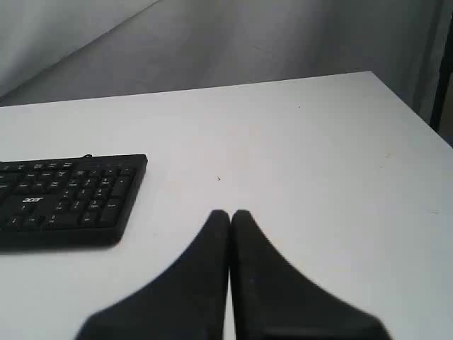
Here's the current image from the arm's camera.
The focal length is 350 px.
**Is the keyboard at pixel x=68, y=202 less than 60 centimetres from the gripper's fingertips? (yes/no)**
Yes

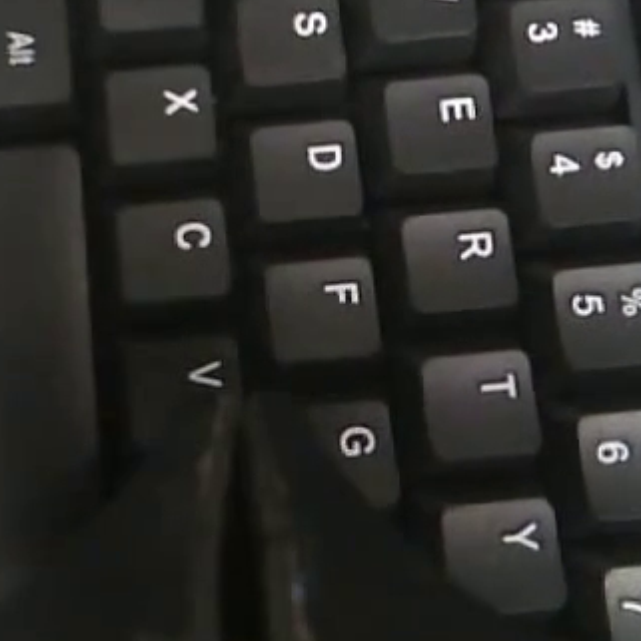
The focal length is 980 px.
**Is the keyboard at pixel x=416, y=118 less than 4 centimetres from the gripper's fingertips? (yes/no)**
No

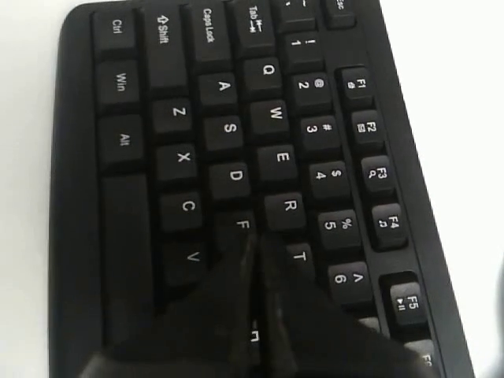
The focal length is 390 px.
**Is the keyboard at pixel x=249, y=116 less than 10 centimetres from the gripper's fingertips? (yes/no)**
Yes

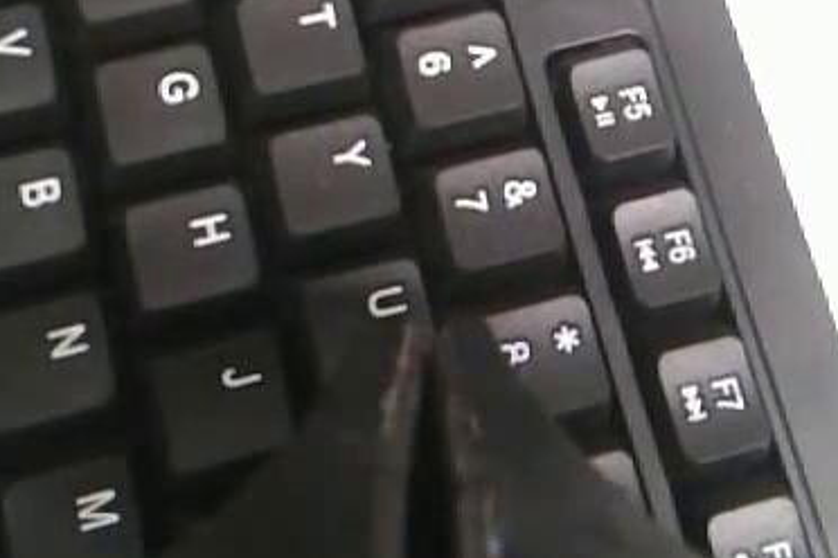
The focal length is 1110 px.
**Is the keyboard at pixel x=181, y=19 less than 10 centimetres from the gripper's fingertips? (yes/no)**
Yes

